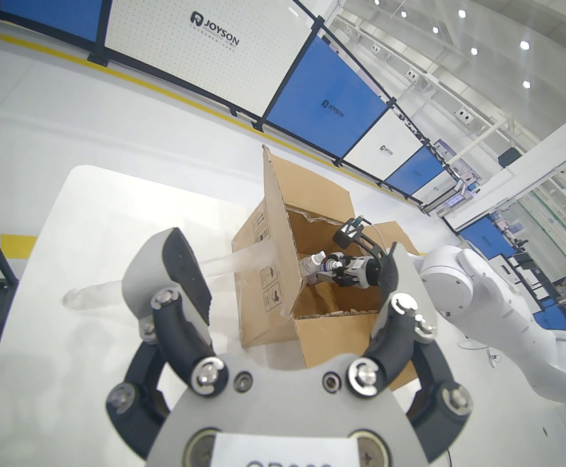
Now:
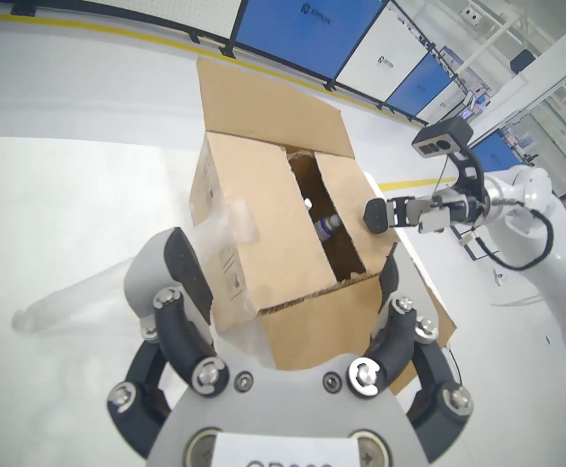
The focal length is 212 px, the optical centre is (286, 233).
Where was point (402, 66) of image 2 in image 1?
[400, 155]
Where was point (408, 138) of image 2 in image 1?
[403, 213]
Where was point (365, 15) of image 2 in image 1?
[373, 113]
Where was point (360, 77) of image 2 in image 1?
[364, 159]
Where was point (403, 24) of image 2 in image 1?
[403, 121]
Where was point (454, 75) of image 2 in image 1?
[446, 165]
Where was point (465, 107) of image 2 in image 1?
[456, 192]
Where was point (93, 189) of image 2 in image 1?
[168, 221]
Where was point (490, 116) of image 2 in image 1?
[480, 202]
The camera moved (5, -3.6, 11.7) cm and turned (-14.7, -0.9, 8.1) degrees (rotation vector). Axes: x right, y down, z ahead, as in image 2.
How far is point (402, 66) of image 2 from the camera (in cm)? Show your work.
Match in image 1: (400, 155)
Lens distortion: too large to triangulate
Estimated depth ~ 270.6 cm
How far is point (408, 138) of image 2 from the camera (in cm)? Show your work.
Match in image 1: (403, 213)
Lens distortion: small
Corrected for the turn = (403, 213) rotated by (14.7, 0.9, -8.1) degrees = (408, 137)
Parallax in y = 137 - 138 = -1 px, too small to triangulate
Estimated depth ~ 338.3 cm
